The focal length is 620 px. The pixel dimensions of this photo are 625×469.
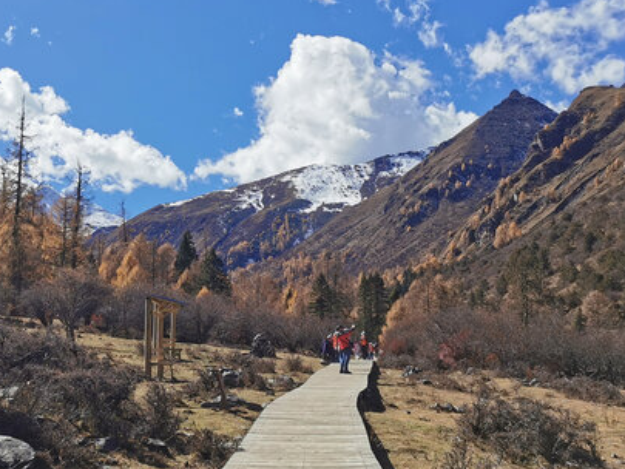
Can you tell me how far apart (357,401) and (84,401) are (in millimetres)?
6120

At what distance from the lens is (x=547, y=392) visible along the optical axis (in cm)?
2372

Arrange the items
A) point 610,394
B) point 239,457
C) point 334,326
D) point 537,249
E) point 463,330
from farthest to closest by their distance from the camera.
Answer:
point 537,249
point 334,326
point 463,330
point 610,394
point 239,457

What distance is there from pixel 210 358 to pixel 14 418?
1542 cm

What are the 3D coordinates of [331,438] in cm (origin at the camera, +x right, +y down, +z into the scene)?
(24, 309, 957)

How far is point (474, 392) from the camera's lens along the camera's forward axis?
21.6m

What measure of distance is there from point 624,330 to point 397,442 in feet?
73.6

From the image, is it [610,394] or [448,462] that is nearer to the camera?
[448,462]

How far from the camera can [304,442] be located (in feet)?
30.7

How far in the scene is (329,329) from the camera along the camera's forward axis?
140ft

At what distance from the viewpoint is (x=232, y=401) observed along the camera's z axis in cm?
1413

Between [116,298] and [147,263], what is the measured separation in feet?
114

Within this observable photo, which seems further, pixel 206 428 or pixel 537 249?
pixel 537 249

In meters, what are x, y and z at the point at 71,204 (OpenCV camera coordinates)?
(-18.70, -2.35, 45.79)

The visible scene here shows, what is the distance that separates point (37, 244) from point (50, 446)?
33460mm

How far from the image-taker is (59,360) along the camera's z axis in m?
12.9

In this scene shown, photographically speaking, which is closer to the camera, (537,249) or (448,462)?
(448,462)

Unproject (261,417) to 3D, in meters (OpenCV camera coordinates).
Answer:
(-0.95, 3.32, 11.26)

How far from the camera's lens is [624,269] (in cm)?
5193

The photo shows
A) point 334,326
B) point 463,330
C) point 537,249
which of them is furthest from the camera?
point 537,249

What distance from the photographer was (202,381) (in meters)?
15.7

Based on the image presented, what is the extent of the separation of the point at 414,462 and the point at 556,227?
78.0 meters

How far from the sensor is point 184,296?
42.2m
